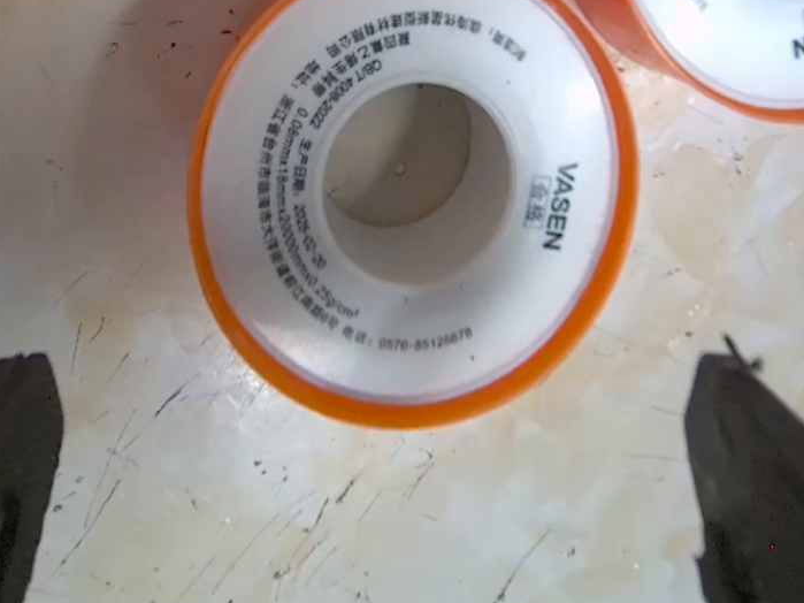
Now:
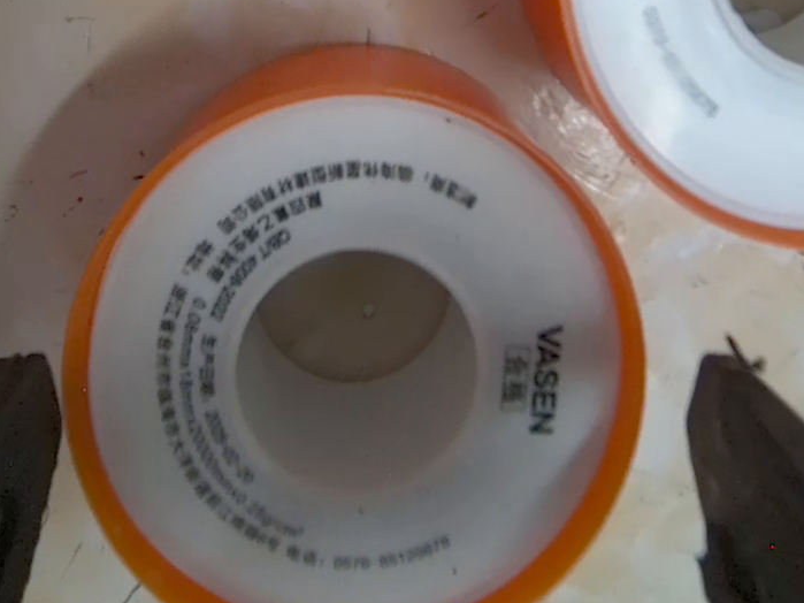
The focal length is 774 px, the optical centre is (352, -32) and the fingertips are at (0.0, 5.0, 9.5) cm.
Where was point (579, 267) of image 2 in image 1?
[595, 119]
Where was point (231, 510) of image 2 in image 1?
[303, 290]
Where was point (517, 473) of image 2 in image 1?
[529, 281]
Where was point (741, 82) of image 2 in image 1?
out of view
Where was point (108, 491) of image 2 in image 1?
[208, 266]
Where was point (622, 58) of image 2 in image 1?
out of view
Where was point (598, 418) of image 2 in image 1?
[595, 241]
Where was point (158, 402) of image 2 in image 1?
[257, 192]
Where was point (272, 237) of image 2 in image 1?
[367, 64]
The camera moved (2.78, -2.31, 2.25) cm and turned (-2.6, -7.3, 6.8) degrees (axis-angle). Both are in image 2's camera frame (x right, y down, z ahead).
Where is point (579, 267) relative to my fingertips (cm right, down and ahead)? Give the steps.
In image 1: (595, 119)
Lens distortion: small
Corrected for the turn = (595, 119) rotated by (2.6, 7.3, -6.8) degrees = (721, 53)
Disparity in y = 53 - 267 = -214 px
Pixels from centre = 53 - (-32) = 85 px
Depth = (focal length * move down - pixels from centre * move ahead) / disparity = (774 * (-2.31) - 85 * 2.25) / (-214) = (-1787.94 - 191.25) / (-214) = -1979.19 / (-214) = 9.2 cm
Right of the camera ≈ 2.7 cm
Down from the camera ≈ 3.3 cm
Offset = (right, down, depth) - fingertips = (2.7, 3.3, 9.2) - (0.0, 5.0, 9.5) = (2.7, -1.7, -0.3) cm
Between the fingers? maybe
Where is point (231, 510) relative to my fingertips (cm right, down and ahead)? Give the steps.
In image 1: (303, 290)
Lens distortion: small
Corrected for the turn = (303, 290) rotated by (2.6, 7.3, -6.8) degrees = (437, 248)
Disparity in y = 248 - 510 = -262 px
Pixels from centre = 248 - (-32) = 280 px
Depth = (focal length * move down - pixels from centre * move ahead) / disparity = (774 * (-2.31) - 280 * 2.25) / (-262) = (-1787.94 - 630) / (-262) = -2417.94 / (-262) = 9.2 cm
Right of the camera ≈ -1.5 cm
Down from the camera ≈ 6.1 cm
Offset = (right, down, depth) - fingertips = (-1.5, 6.1, 9.2) - (0.0, 5.0, 9.5) = (-1.5, 1.1, -0.3) cm
Between the fingers? yes
